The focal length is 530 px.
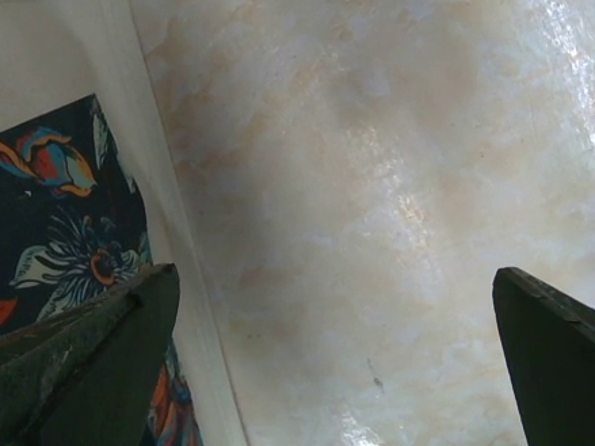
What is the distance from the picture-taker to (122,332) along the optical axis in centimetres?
11.7

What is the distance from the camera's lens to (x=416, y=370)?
0.303m

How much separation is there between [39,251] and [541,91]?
0.209 metres

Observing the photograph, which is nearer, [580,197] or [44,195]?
[44,195]

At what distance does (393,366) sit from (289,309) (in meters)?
0.068

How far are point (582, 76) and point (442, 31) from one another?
63 mm

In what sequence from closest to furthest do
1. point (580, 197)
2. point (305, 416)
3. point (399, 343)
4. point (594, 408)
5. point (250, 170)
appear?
point (594, 408) < point (580, 197) < point (250, 170) < point (399, 343) < point (305, 416)

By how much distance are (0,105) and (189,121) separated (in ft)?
0.298

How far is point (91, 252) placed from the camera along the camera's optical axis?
22.1 centimetres

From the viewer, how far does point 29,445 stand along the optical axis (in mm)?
84

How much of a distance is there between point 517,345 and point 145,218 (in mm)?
203

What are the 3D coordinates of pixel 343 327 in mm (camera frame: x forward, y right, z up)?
(302, 26, -59)

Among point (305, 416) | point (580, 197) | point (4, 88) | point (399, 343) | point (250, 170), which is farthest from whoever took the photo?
point (305, 416)

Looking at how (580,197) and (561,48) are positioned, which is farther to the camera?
(580,197)

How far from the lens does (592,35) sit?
206 mm

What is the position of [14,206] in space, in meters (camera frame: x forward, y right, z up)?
(0.191, -0.096, 0.006)

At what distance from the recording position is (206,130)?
0.888ft

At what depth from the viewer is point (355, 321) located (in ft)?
0.978

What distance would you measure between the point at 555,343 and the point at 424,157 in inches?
6.05

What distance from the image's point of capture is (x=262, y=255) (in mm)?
294

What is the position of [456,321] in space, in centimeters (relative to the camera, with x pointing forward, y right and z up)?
(28.2, 8.5, -5.3)

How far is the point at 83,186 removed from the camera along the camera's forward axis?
0.227 m

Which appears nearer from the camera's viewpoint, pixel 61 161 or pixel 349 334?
pixel 61 161
